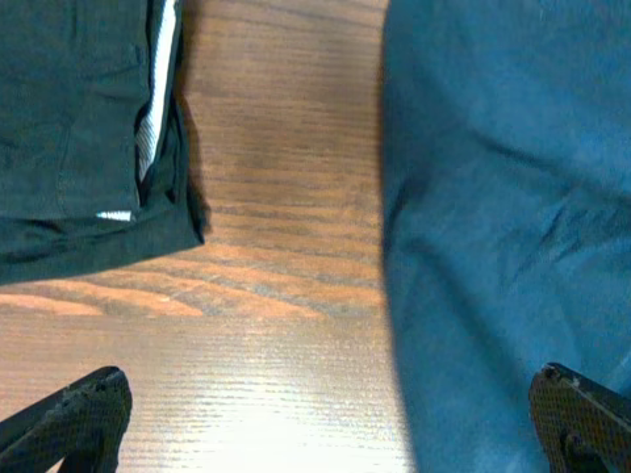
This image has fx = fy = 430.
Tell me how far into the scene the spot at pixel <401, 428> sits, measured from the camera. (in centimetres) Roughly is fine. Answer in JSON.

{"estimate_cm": 26}

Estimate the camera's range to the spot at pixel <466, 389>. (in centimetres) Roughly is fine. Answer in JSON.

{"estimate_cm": 26}

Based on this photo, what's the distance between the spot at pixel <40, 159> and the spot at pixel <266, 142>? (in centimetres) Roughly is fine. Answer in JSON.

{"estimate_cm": 13}

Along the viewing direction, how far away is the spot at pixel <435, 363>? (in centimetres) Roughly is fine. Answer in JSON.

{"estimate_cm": 26}

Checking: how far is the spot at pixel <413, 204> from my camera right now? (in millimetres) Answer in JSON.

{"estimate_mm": 276}

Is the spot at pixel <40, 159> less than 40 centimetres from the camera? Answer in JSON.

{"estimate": true}

